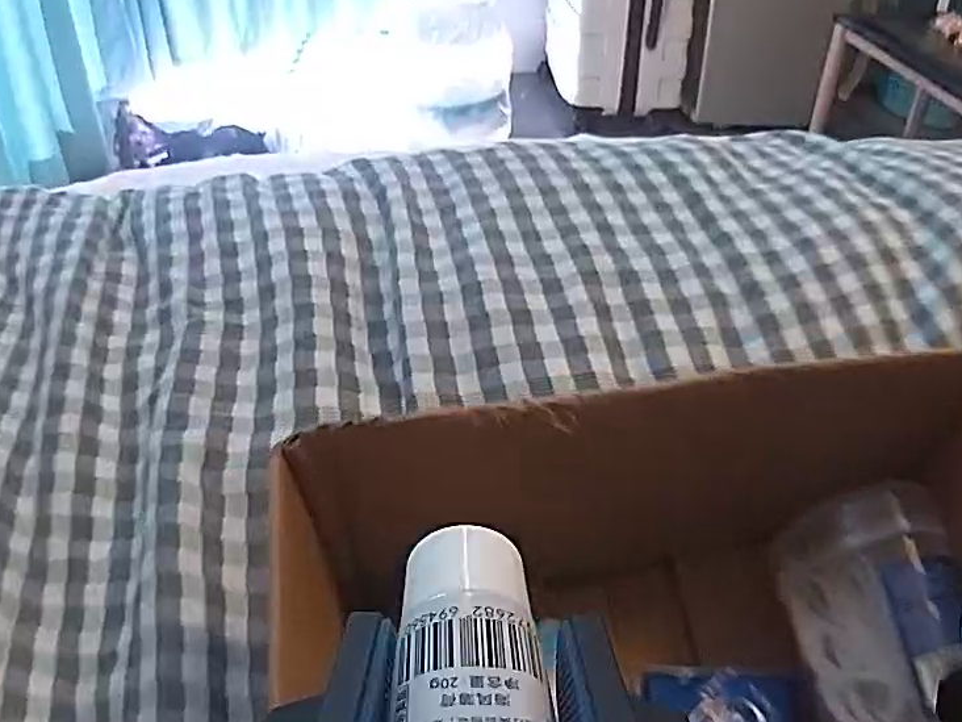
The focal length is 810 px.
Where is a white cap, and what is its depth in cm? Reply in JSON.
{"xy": [468, 556], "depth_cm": 12.3}
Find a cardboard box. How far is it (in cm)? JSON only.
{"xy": [643, 509], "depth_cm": 24.6}
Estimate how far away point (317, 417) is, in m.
0.327
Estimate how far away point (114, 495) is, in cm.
30.8
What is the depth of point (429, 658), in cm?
10.7
